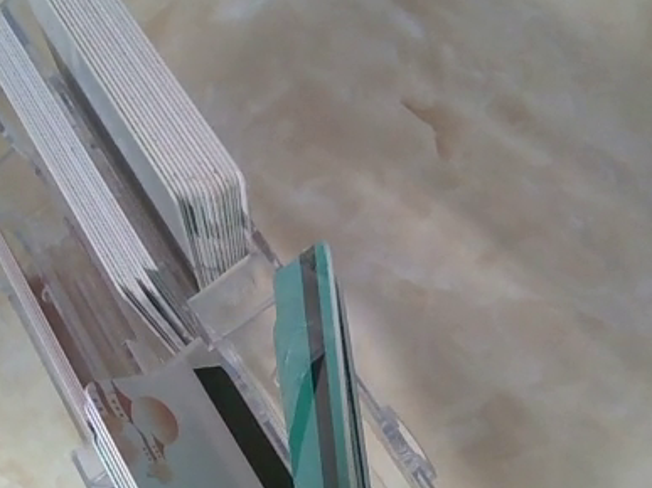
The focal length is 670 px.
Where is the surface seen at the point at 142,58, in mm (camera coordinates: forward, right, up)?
(141, -38, 38)

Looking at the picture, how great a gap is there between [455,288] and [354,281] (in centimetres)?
3.6

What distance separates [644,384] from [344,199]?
12.0 centimetres

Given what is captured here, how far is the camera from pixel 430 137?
24.4cm

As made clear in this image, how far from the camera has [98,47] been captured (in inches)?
5.60

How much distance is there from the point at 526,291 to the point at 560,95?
73 millimetres

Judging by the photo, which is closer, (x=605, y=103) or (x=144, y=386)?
(x=144, y=386)

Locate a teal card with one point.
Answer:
(317, 366)

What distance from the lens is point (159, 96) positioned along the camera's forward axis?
0.135 metres

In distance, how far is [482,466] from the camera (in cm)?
20.7

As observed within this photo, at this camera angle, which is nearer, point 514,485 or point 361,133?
point 514,485

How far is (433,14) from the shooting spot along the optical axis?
10.15 inches

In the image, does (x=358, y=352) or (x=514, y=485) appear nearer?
(x=514, y=485)

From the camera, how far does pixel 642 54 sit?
23.4 centimetres

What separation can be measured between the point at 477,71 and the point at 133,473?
0.185 m

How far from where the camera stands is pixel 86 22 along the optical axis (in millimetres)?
145

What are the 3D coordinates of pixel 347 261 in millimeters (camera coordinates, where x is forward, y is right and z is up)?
(238, 8, -7)

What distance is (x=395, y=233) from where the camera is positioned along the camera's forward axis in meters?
0.237

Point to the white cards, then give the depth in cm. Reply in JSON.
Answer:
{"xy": [150, 115], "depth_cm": 13.4}
